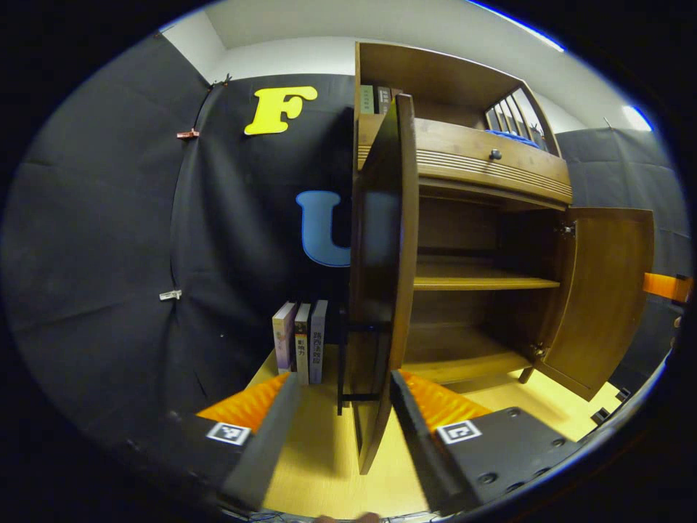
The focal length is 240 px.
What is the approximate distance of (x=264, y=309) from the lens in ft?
2.790

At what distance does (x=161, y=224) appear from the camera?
620mm

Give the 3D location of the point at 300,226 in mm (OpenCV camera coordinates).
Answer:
(-173, -141, 811)

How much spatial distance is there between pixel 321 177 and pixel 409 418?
0.836 meters

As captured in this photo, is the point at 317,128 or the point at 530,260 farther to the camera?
the point at 317,128

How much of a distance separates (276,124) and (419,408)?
1012 mm

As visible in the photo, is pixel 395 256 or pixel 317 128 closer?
pixel 395 256

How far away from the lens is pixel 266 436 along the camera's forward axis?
0.065 m

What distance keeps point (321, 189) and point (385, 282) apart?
0.707m

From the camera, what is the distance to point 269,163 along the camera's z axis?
0.765 m

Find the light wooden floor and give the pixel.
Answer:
[322,464]

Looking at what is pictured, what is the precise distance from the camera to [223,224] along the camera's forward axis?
2.534ft

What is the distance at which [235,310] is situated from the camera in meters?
0.830

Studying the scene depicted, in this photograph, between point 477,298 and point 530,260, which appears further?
point 477,298

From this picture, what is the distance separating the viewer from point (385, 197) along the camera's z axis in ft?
0.589

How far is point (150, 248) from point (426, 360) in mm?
982

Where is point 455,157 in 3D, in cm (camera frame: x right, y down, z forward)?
(21.3, -23.5, 38.3)

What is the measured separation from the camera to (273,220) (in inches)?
31.51
